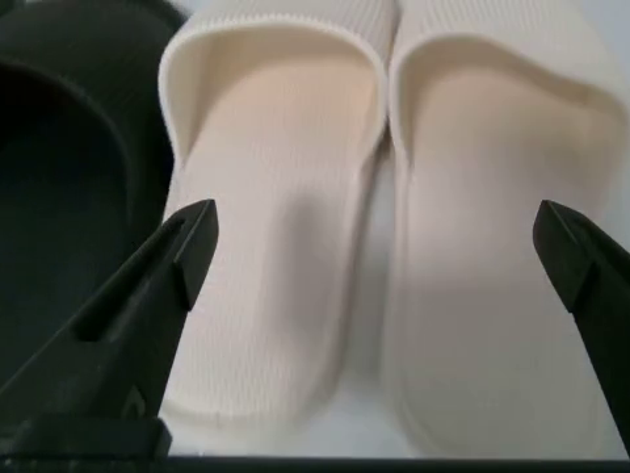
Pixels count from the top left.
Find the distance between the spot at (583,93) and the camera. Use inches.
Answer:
approx. 6 in
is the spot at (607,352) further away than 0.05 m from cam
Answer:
yes
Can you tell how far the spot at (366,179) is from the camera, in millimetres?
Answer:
approx. 184 mm
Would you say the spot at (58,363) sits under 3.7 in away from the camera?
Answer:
yes
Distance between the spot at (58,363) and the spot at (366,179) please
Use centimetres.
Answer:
approx. 14 cm
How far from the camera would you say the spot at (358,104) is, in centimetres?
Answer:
approx. 17 cm
